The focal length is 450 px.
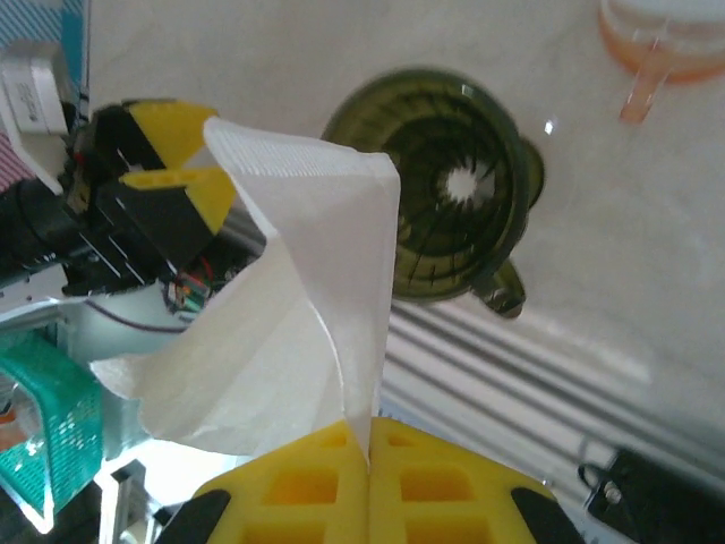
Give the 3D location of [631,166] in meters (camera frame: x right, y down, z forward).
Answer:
(0.195, -0.077, 0.314)

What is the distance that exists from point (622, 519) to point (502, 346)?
0.169 metres

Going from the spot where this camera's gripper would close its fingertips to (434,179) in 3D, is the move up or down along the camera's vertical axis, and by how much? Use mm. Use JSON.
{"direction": "up", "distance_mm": 92}

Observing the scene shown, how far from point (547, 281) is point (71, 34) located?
0.722m

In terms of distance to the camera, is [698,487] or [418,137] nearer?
[418,137]

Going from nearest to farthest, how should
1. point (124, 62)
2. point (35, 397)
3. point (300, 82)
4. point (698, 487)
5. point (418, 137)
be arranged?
point (418, 137) < point (698, 487) < point (300, 82) < point (124, 62) < point (35, 397)

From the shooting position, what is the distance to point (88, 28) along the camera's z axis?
59.9 cm

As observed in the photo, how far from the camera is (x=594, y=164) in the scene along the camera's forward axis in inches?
12.80

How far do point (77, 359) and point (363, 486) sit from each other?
858mm

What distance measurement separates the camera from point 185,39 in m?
0.496

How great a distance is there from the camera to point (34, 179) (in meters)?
0.285

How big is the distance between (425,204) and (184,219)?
0.472 feet

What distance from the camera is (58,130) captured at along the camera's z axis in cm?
25.3

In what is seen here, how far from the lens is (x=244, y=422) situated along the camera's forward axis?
172mm

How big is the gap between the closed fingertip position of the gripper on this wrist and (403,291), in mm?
145

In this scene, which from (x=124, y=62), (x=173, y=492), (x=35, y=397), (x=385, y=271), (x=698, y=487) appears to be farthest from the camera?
(x=173, y=492)

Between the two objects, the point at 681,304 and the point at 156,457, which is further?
the point at 156,457

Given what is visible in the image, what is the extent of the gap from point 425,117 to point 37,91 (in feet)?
0.680

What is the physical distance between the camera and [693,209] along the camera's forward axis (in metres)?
0.301

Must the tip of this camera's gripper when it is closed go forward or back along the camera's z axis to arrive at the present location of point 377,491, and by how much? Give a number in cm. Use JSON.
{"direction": "back", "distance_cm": 3.0}

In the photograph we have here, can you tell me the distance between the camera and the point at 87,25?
602mm

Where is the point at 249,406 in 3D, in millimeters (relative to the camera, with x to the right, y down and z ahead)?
(-42, 51, 172)

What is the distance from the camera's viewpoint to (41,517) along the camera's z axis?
70.9 centimetres

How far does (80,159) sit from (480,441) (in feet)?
1.297

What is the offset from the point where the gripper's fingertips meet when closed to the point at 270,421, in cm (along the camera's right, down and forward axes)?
(-3.5, 2.2, 7.9)

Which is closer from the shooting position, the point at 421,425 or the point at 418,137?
the point at 418,137

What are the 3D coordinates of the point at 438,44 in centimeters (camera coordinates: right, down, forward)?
(6.7, -18.7, 36.2)
